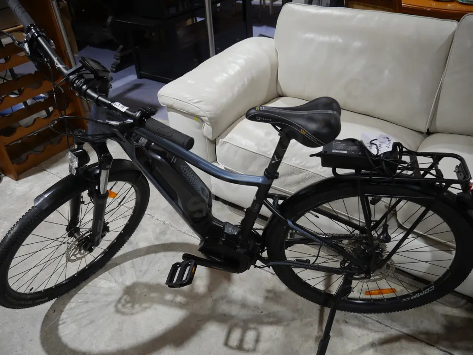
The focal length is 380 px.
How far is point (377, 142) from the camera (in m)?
1.11
